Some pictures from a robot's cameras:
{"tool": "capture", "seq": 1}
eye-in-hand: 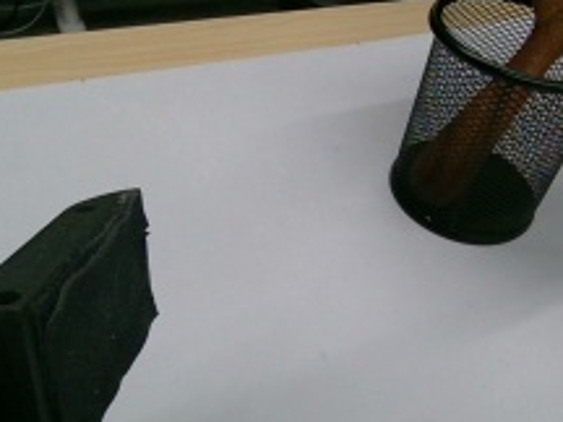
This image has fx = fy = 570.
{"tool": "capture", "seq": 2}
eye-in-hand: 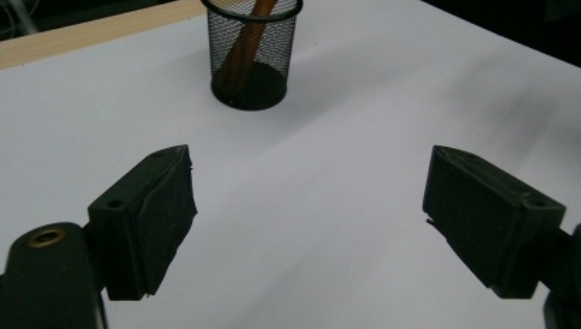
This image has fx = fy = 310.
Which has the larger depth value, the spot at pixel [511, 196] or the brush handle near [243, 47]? brush handle near [243, 47]
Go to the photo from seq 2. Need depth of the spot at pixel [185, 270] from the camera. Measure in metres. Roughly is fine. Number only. 0.21
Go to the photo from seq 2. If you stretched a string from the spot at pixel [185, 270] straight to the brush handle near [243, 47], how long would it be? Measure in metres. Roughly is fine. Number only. 0.18
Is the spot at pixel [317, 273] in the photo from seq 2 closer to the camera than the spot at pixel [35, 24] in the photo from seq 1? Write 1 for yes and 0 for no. 1
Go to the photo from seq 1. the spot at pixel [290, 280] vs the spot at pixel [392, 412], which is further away spot at pixel [290, 280]
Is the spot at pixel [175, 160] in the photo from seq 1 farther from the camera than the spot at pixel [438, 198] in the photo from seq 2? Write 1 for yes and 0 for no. 1
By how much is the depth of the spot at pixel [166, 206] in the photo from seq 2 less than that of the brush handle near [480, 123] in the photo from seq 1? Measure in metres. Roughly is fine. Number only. 0.16
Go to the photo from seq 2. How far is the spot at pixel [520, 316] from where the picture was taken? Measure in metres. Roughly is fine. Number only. 0.21
